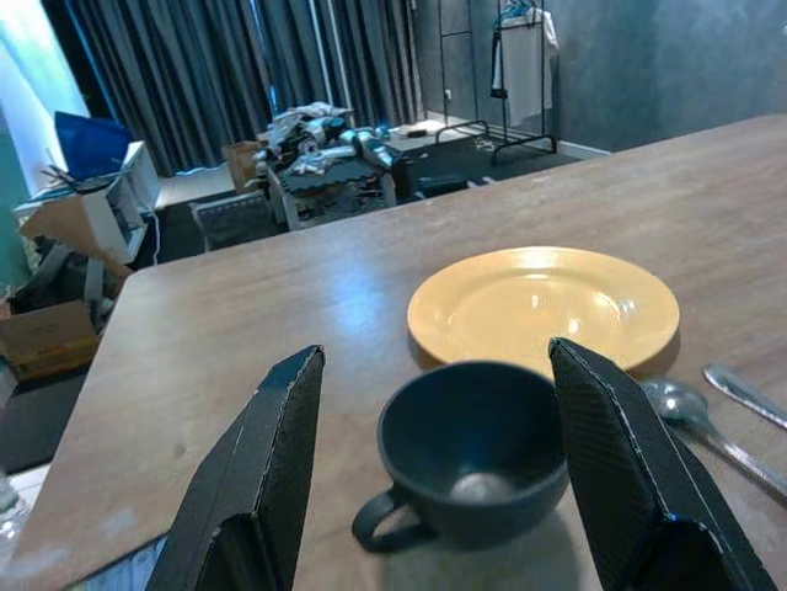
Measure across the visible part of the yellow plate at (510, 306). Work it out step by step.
Physical size ≈ 19.7 cm
Edge pixels: (415, 294), (676, 327)
Apparent size = √((676 - 415)² + (327 - 294)²) = 263 px
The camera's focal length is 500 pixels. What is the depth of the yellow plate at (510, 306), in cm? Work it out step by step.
Distance from the camera = focal length · physical size / apparent size = 500 · 19.7 / 263 = 37.5 cm
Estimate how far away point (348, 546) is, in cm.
24.1
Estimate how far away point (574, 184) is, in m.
0.69
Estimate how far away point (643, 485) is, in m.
0.07
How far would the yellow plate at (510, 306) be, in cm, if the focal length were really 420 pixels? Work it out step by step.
Distance from the camera = focal length · physical size / apparent size = 420 · 19.7 / 263 = 31.5 cm
